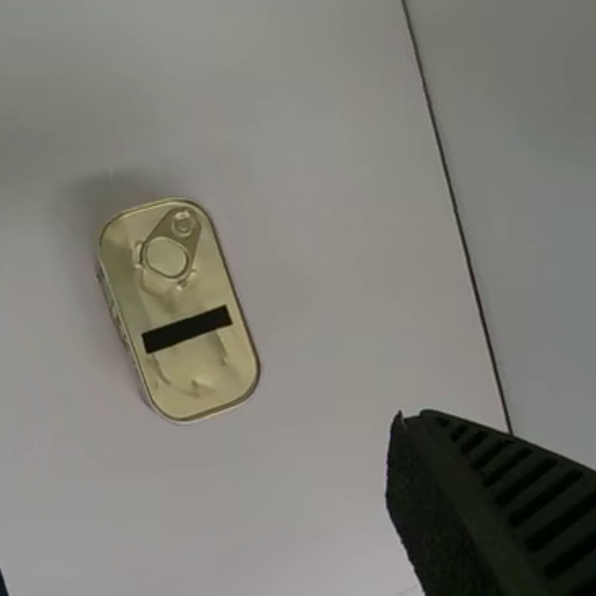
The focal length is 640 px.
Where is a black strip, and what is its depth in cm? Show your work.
Location: (186, 330)
Endpoints: (145, 344), (228, 315)
Apparent size = sqrt((228 - 145)**2 + (344 - 315)**2) = 88 px
True size ~ 4.1 cm
Depth = focal length * true size / apparent size = 640 * 4.1 / 88 = 29.8 cm
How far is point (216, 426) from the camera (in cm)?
34.7
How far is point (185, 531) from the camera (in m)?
0.344
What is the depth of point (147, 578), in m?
0.339
